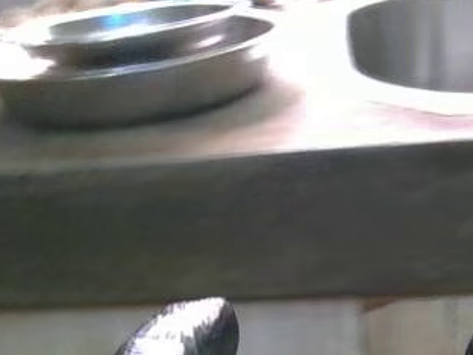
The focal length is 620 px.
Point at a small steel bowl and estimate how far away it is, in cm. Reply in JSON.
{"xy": [109, 43], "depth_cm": 30.8}
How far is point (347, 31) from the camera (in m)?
0.552
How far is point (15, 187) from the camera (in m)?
0.292
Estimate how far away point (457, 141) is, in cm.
27.4
